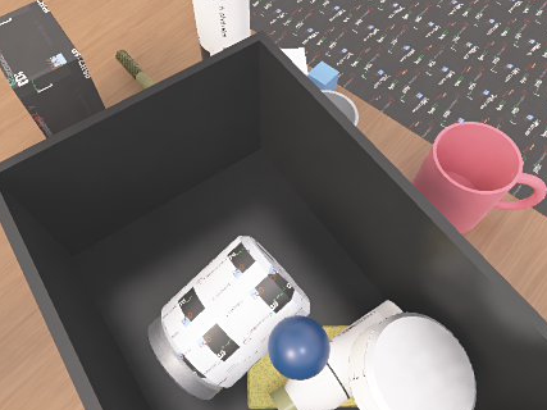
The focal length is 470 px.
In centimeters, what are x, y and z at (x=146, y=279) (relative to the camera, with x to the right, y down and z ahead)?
(-13.1, 7.7, 47.9)

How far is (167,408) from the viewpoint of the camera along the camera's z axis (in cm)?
42.3

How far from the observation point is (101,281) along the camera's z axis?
18.77 inches

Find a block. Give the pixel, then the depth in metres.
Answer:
(324, 76), 0.578 metres

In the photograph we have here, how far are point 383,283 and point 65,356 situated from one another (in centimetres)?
29.2

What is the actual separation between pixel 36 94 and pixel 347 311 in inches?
13.94

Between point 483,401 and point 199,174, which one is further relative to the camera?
point 199,174

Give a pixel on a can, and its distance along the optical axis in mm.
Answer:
[220, 5], 516 mm

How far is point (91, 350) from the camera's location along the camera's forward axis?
0.328 metres

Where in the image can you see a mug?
[474, 168]

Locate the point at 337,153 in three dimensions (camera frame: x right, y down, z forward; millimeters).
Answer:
(53, -43, 396)

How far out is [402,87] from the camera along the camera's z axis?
165.4 cm

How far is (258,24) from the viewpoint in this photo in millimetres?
1790

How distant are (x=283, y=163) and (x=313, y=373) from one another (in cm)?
25.9

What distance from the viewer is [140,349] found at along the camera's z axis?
17.58 inches

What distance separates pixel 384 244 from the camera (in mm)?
411

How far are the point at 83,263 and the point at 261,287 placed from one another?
9.76 inches

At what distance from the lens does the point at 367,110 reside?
1.932 ft
